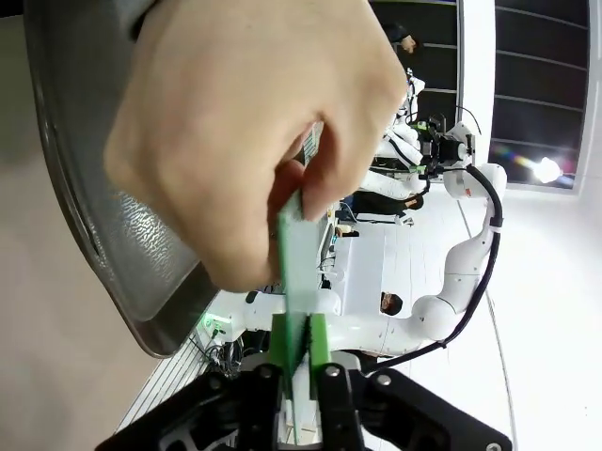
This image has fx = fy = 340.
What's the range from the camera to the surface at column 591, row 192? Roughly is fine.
It's 366 centimeters away.
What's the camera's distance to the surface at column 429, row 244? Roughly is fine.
Roughly 363 centimeters.
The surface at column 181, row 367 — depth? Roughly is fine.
87 centimeters from the camera.
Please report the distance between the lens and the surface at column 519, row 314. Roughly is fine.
The surface at column 519, row 314 sits about 266 centimeters away.
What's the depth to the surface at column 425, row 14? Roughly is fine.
About 359 centimeters from the camera.
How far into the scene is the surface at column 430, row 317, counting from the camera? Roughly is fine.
Estimated at 82 centimeters.
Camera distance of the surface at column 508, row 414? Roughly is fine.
I'd say 196 centimeters.
